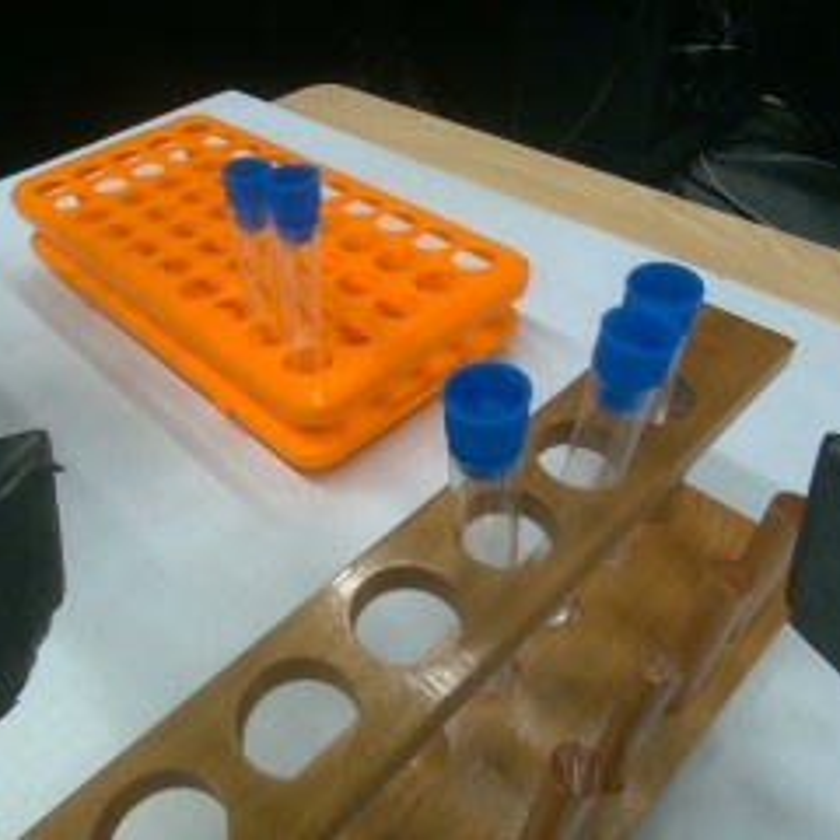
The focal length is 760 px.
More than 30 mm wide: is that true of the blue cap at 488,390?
nope
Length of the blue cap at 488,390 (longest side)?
21 mm
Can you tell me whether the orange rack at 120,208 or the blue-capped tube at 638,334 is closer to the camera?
the blue-capped tube
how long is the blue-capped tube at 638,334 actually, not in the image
42 mm
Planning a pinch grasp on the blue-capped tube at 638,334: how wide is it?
14 mm
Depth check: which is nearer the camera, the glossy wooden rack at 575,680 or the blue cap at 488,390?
the blue cap
